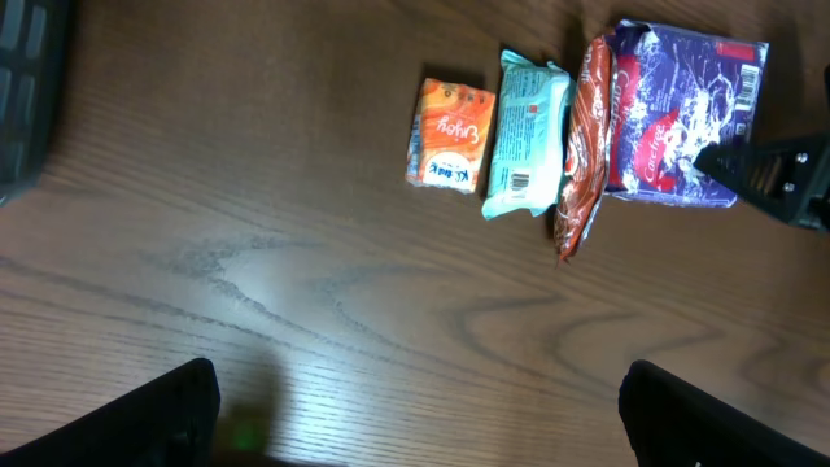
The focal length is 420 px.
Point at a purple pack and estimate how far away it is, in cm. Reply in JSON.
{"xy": [687, 73], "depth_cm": 30.4}
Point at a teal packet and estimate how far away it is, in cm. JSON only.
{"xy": [537, 86], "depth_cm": 30.4}
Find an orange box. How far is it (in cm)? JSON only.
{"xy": [454, 116], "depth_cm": 29.7}
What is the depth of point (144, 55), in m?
0.279
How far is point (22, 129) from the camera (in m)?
0.236
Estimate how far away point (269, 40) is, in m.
0.294
